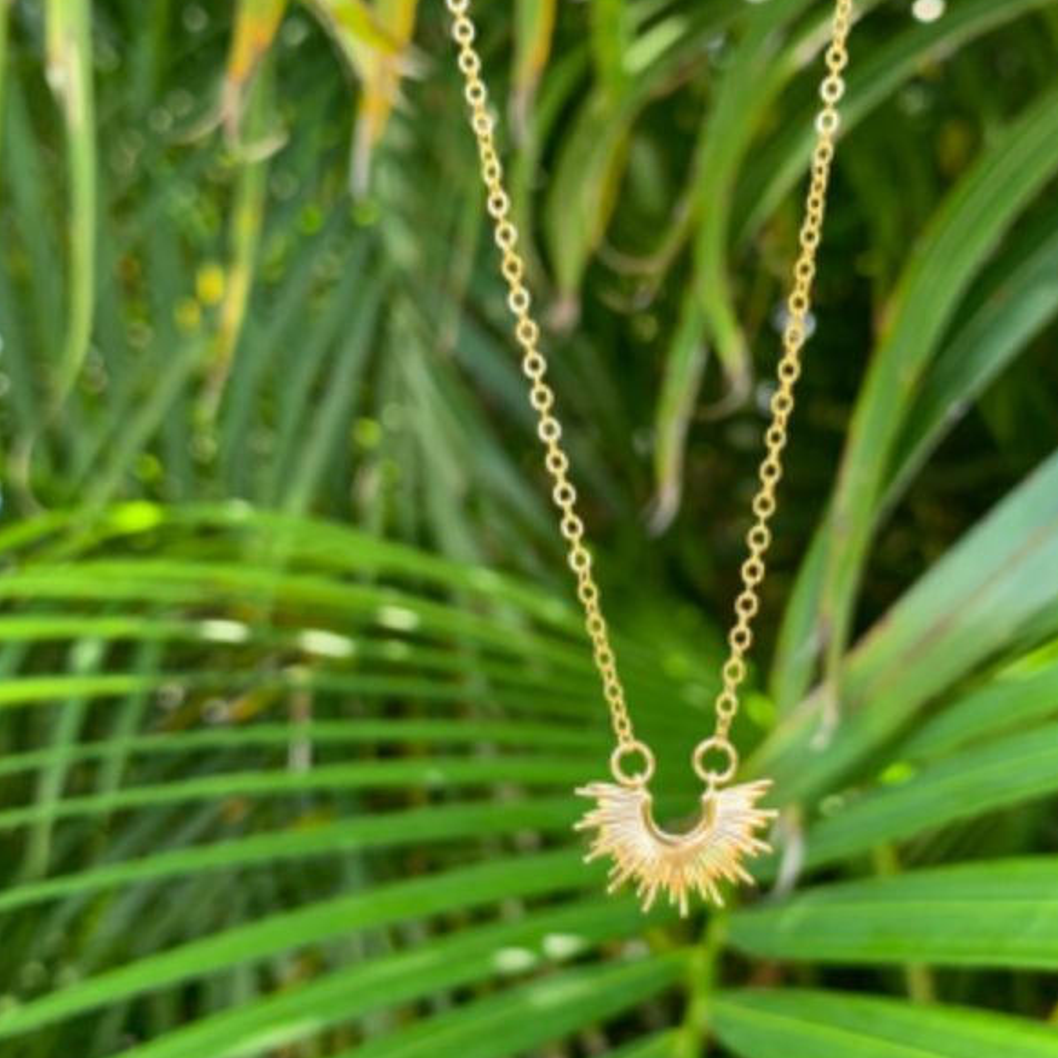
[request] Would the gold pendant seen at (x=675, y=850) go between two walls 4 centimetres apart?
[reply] Yes.
